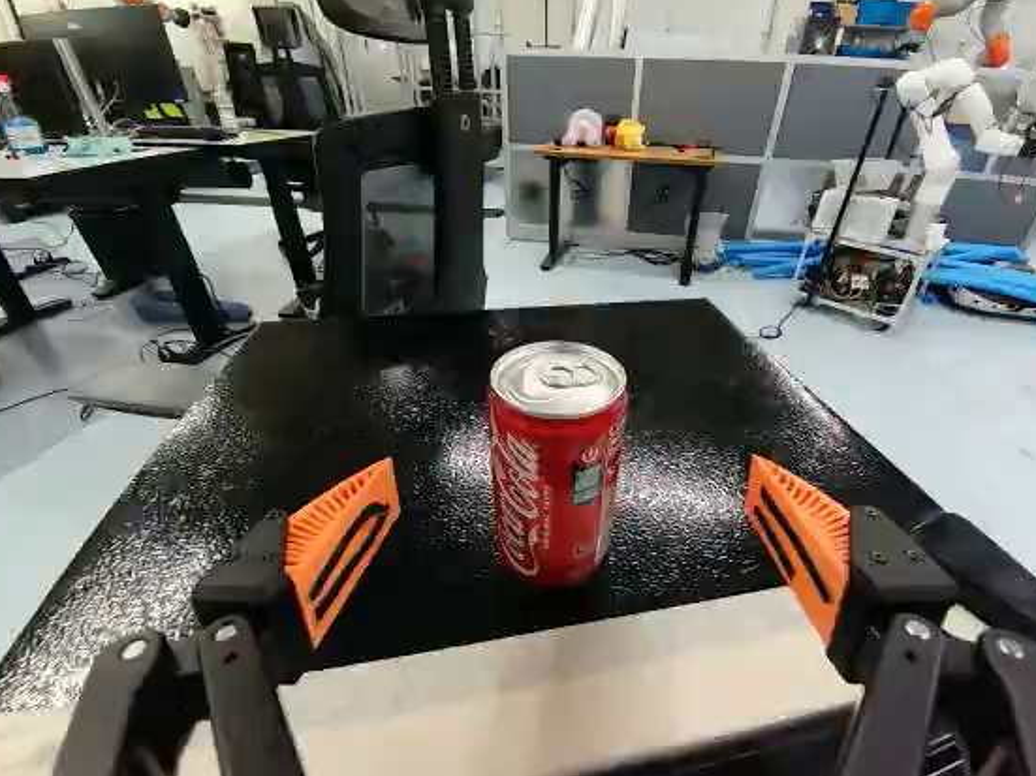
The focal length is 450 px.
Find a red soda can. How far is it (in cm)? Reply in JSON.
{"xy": [559, 478], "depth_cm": 17.6}
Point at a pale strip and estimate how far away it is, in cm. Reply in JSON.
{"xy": [512, 703], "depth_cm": 17.3}
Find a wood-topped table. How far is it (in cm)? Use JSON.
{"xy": [625, 151], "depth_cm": 253.8}
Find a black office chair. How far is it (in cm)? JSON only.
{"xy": [407, 168], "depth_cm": 57.0}
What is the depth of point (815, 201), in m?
2.458
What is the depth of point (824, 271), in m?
2.430
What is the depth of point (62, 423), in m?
1.473
